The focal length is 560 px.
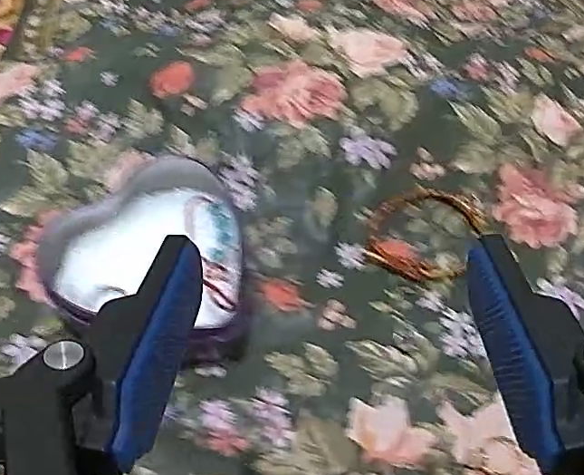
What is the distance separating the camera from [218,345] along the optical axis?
0.248 metres

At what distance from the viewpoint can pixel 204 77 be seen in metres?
0.331

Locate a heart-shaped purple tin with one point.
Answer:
(145, 239)

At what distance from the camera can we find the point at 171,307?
102mm

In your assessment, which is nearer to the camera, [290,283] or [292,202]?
[290,283]

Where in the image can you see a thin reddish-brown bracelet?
(426, 239)

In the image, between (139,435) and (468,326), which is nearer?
(139,435)

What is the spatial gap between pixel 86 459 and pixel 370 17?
0.394 metres

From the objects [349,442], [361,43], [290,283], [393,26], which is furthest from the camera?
[393,26]

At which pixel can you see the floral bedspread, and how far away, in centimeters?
[335, 31], 37.3 centimeters

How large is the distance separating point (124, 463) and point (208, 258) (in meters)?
0.174

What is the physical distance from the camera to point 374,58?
0.357 metres

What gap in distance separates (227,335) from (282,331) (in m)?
0.035

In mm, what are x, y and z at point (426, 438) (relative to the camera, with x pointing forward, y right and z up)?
(225, 55, -89)

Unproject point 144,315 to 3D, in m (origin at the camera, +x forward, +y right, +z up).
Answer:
(0.095, -0.026, -0.014)

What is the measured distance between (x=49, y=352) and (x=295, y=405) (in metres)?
0.167

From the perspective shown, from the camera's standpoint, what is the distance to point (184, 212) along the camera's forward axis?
26.7 cm

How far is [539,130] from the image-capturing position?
321 mm

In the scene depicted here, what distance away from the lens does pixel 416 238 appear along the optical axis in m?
0.295

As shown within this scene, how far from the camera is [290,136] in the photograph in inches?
12.08
